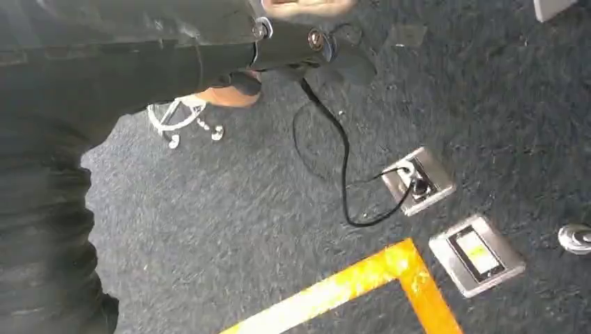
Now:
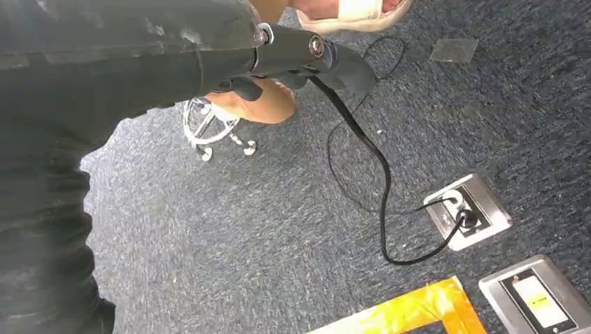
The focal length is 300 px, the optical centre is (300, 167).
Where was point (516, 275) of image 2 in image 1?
[459, 232]
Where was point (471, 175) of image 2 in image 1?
[422, 148]
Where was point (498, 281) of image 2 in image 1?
[445, 238]
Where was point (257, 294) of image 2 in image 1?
[229, 272]
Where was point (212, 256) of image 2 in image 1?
[183, 240]
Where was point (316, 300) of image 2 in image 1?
[285, 272]
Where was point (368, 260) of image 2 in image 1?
[333, 231]
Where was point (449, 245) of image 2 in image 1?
[404, 211]
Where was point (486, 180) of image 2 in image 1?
[435, 152]
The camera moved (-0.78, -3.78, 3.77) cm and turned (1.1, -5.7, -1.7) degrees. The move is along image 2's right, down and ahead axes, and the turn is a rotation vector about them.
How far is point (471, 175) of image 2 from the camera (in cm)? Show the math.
Same point in image 1: (422, 148)
Lens distortion: small
Corrected for the turn = (422, 148) rotated by (-1.1, 5.7, 1.7) degrees = (459, 157)
Disparity in y = 157 − 175 = -18 px
Pixels from centre = 157 − 167 = -10 px
Depth = (focal length × move down − pixels from centre × move ahead) / disparity = (300 × (-3.78) − (-10) × 3.77) / (-18) = (-1134 − (-37.7)) / (-18) = -1096.3 / (-18) = 60.9 cm
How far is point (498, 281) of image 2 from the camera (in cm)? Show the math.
Same point in image 1: (445, 238)
Lens distortion: small
Corrected for the turn = (445, 238) rotated by (-1.1, 5.7, 1.7) degrees = (482, 253)
Disparity in y = 253 − 281 = -28 px
Pixels from centre = 253 − 167 = 86 px
Depth = (focal length × move down − pixels from centre × move ahead) / disparity = (300 × (-3.78) − 86 × 3.77) / (-28) = (-1134 − 324.22) / (-28) = -1458.22 / (-28) = 52.1 cm
